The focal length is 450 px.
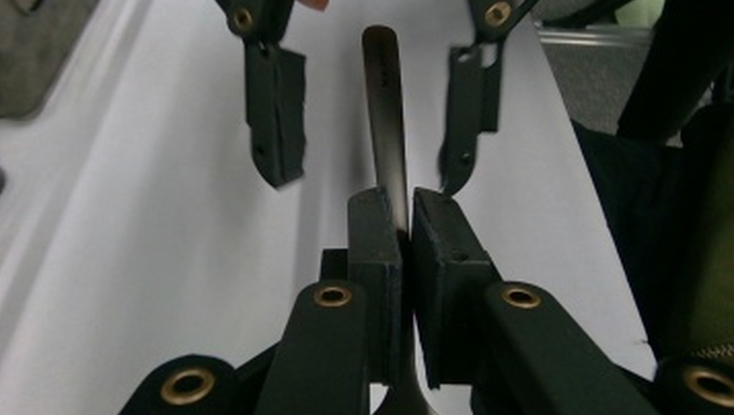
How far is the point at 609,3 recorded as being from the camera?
109.5cm

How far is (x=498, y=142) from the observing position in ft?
0.731

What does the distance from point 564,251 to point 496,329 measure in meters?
0.143

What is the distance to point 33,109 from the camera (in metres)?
0.212

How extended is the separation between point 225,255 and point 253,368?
128mm

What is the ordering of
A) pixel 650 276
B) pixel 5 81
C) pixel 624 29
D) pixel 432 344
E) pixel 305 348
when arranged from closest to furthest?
pixel 305 348 < pixel 432 344 < pixel 5 81 < pixel 650 276 < pixel 624 29

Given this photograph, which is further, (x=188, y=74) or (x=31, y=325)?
(x=188, y=74)

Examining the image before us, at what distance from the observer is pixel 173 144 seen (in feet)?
0.695

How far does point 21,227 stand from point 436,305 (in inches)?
7.51

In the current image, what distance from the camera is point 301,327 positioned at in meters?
0.064

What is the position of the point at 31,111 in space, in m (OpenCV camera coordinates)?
(-0.164, -0.047, 0.213)

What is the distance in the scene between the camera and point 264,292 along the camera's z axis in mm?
177

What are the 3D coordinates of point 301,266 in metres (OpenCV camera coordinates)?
(-0.027, 0.024, 0.184)

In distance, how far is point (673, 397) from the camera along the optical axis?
56mm

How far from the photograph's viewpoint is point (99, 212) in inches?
7.51

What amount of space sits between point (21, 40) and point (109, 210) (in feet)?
0.304

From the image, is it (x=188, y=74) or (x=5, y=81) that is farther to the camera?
(x=188, y=74)
